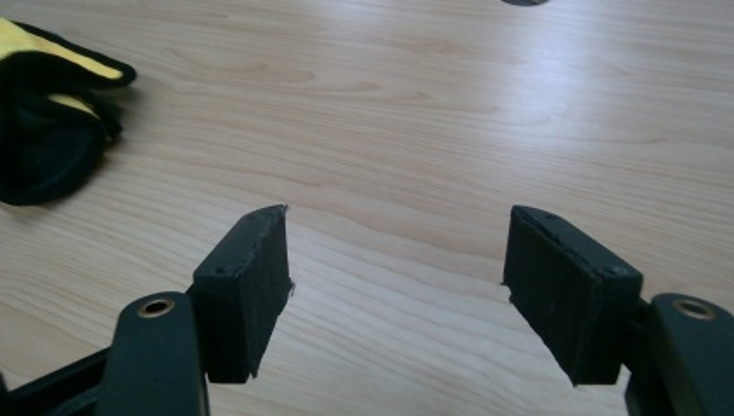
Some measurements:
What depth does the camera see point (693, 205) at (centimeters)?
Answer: 19.7 cm
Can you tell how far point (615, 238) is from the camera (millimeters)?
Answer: 189 mm
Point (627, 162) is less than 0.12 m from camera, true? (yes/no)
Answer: no
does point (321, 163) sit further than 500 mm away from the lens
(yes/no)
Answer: no
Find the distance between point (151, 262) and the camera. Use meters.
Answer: 0.198 m
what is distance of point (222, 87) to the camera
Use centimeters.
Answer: 28.1 cm
